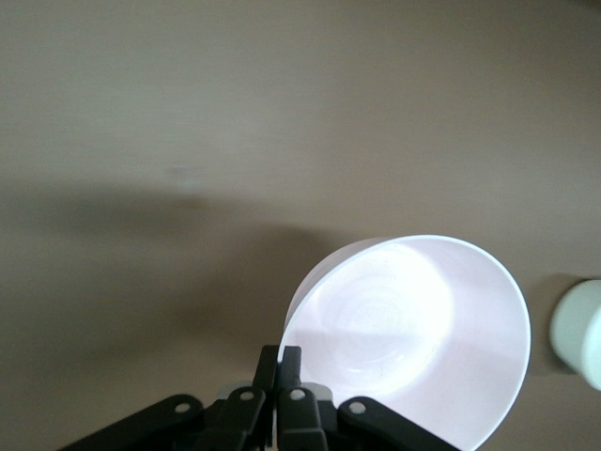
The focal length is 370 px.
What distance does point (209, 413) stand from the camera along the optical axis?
0.12m

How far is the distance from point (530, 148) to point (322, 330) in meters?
0.28

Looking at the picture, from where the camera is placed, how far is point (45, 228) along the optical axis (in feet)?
0.77

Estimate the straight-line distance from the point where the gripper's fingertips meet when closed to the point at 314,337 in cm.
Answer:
3.4

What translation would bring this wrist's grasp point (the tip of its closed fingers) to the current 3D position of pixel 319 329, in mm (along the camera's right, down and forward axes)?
(19, -9, 31)

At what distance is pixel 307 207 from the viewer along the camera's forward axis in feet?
0.94

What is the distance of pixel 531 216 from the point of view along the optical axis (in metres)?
0.36

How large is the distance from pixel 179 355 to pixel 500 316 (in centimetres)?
22.4

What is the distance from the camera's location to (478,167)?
0.33m

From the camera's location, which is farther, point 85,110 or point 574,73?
point 574,73

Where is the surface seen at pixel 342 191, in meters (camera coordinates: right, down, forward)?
(0.031, -0.031, 0.292)

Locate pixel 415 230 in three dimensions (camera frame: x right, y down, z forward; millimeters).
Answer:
(99, 1, 321)

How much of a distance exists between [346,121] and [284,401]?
22.1 cm

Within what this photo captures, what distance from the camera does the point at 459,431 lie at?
17.2cm

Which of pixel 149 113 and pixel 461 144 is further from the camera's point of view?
pixel 461 144

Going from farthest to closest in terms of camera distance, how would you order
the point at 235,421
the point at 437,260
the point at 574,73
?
the point at 574,73
the point at 437,260
the point at 235,421

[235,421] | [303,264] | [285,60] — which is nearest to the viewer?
[235,421]

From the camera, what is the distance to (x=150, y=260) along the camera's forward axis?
0.26 metres

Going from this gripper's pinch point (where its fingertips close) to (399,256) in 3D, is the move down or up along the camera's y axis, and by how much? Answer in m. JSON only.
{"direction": "up", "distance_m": 0.048}

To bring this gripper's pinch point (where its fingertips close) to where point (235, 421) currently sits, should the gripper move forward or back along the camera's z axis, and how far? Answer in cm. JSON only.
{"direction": "back", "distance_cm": 6.2}

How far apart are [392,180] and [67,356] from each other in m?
0.28

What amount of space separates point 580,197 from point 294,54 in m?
0.33

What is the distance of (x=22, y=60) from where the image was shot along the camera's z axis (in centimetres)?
21.4

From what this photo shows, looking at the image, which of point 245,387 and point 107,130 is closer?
point 245,387

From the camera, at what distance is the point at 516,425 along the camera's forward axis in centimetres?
41.1

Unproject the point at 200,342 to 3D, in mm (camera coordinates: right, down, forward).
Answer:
(-80, 88, 282)

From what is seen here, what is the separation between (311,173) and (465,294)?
5.64 inches
